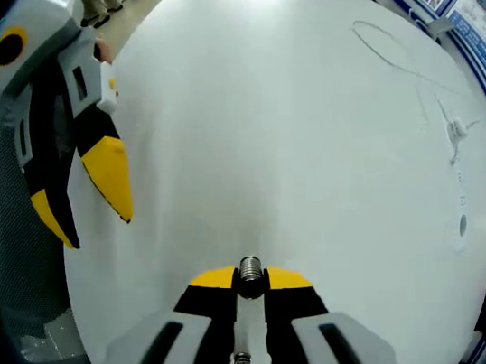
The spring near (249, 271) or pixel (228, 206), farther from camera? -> pixel (228, 206)
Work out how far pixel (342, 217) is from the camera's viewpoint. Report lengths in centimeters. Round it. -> 16 centimeters
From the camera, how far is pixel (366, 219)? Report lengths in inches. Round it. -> 6 inches
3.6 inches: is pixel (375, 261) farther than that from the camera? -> yep
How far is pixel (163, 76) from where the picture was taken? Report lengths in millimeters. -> 189 millimeters
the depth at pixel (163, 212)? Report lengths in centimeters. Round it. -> 16 centimeters
